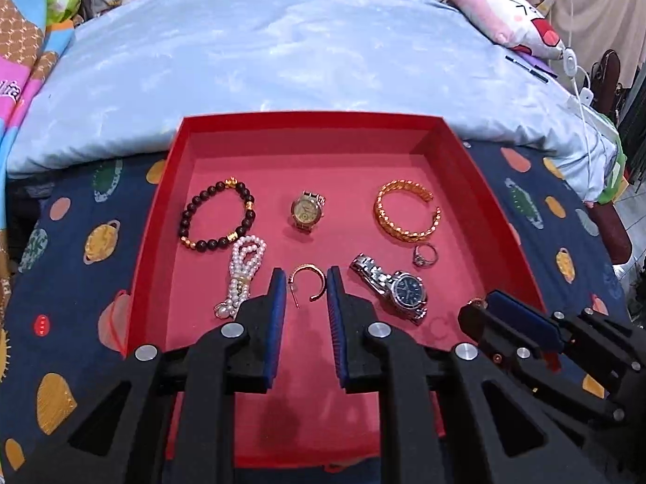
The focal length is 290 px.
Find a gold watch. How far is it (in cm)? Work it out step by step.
Position in the image: (307, 210)
Endpoints: (303, 230), (310, 192)
Size in pixels = sqrt((310 - 303)**2 + (230 - 192)**2) = 39 px
Actual size ~ 2.8 cm
Distance = focal length * actual size / size in pixels = 290 * 2.8 / 39 = 20.8 cm
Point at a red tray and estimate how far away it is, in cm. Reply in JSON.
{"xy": [305, 118], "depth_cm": 23.5}
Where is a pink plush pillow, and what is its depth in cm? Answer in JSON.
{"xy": [505, 20], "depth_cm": 56.0}
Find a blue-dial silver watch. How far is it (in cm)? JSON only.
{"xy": [398, 291], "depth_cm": 16.5}
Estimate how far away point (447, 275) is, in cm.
19.3
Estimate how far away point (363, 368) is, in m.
0.065
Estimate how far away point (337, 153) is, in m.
0.266
